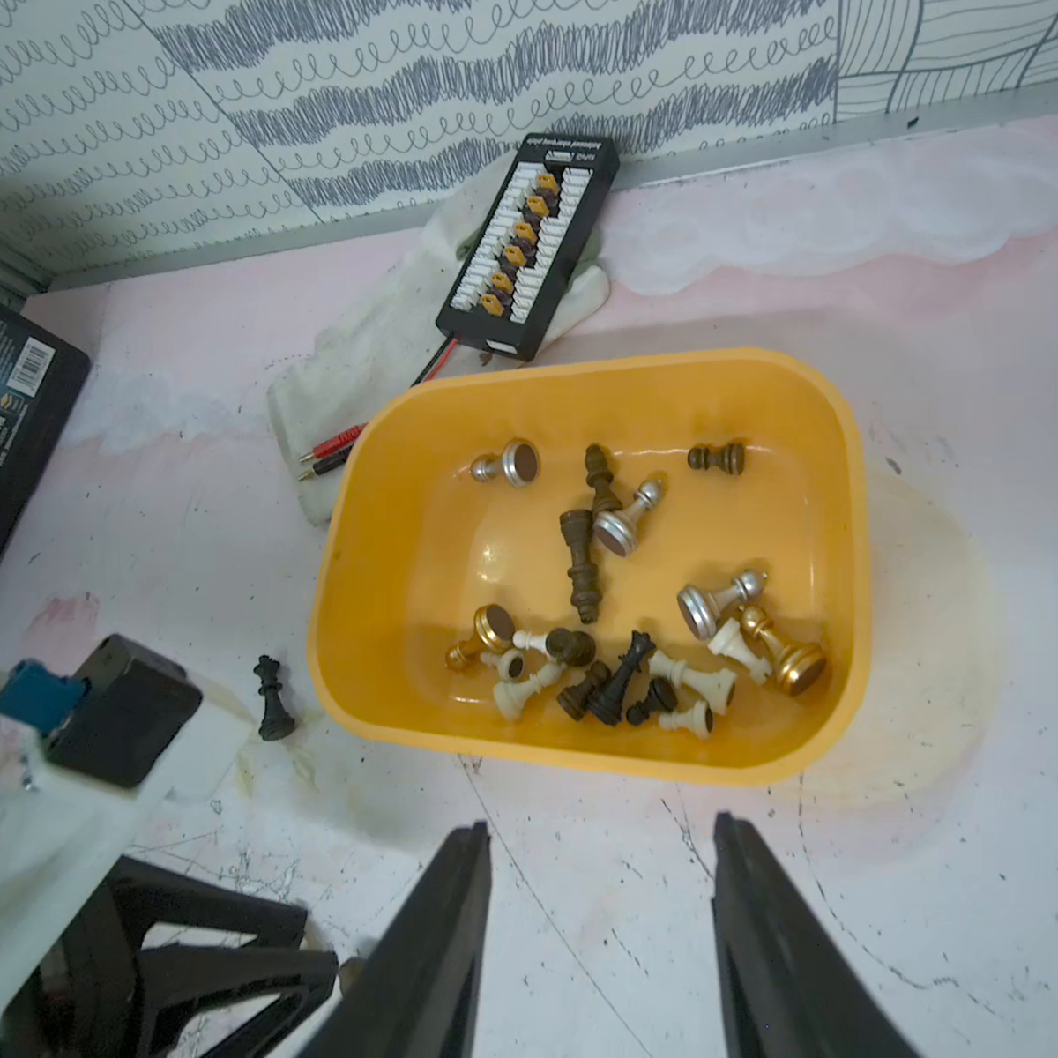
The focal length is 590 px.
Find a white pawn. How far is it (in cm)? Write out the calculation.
Position in the image: (715, 685)
Opposite edges: (648, 667), (732, 695)
Span in the image = √((732 - 648)² + (695 - 667)²) = 89 px
Real span ≈ 4.0 cm
Depth = focal length × real span / span in the image = 590 × 4.0 / 89 = 26.5 cm
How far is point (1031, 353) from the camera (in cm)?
27.9
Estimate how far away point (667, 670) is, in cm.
27.4
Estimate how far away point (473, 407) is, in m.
0.31
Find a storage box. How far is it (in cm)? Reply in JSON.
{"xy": [438, 545], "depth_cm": 34.5}
